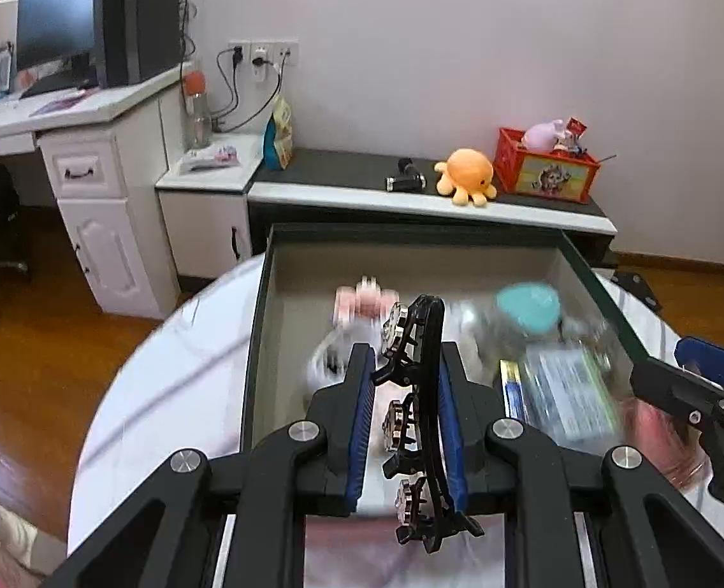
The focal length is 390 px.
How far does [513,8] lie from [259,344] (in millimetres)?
1312

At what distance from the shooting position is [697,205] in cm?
138.1

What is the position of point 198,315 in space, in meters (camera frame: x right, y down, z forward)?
(-0.141, 0.020, 0.318)

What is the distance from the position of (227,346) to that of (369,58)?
3.785 feet

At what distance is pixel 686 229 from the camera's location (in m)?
1.474

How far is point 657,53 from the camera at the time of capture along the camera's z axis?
96.3 centimetres

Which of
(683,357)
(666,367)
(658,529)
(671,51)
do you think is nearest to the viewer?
(658,529)

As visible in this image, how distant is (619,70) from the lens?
41.10 inches

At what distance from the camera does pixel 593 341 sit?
26.8 centimetres

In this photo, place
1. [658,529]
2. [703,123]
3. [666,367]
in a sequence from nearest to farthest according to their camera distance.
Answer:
[658,529] → [666,367] → [703,123]

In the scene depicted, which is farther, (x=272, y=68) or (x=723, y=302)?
(x=723, y=302)

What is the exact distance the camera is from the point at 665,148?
1.218m

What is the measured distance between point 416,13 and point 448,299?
1107 millimetres

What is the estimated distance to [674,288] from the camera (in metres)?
1.520

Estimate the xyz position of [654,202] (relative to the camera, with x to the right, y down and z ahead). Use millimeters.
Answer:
(1335, -389, 1397)

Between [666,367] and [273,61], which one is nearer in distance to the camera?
[666,367]

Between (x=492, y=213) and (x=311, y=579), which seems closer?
(x=311, y=579)

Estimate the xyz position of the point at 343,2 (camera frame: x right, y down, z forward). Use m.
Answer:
(-0.083, -0.910, 0.988)

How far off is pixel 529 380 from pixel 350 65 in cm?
120.8

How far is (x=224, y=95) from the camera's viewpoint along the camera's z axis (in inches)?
46.85

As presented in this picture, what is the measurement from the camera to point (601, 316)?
29.0cm

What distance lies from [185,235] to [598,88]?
5.057 feet

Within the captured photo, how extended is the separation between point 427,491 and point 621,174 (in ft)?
5.591
